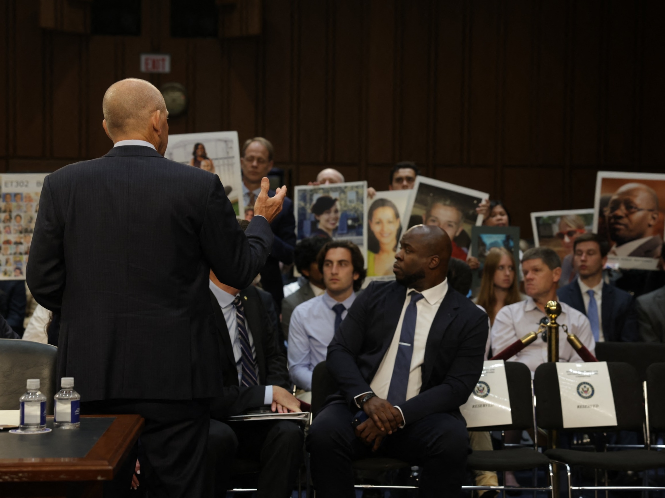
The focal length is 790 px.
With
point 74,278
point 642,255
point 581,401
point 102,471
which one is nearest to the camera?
point 102,471

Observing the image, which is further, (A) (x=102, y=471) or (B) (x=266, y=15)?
(B) (x=266, y=15)

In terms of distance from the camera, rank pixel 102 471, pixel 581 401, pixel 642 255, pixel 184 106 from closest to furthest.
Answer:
1. pixel 102 471
2. pixel 581 401
3. pixel 642 255
4. pixel 184 106

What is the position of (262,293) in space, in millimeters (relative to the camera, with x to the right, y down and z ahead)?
(-373, 237, 4184)

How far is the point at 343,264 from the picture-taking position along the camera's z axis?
15.6 ft

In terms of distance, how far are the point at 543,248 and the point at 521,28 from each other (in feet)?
15.5

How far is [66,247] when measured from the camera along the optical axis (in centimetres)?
237

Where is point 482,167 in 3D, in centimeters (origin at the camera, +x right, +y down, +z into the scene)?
(174, -95, 914)

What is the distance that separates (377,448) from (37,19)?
706 cm

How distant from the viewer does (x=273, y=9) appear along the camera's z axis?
893 cm

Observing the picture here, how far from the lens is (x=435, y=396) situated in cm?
368

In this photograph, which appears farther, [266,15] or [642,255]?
[266,15]

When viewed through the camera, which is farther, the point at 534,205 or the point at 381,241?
the point at 534,205

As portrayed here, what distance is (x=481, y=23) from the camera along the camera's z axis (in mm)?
9068

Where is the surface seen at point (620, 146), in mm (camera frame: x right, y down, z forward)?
(3349, -1198, 9144)

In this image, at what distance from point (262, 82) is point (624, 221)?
4.54 m

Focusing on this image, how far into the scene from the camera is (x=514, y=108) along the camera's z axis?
29.9 ft

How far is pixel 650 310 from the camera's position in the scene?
5.25m

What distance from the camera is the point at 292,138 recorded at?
29.7 feet

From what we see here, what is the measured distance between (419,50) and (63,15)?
392 centimetres

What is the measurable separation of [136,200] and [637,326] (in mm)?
4002

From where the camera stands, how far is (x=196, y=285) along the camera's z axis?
7.98ft

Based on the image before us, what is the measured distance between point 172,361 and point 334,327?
2.30 meters
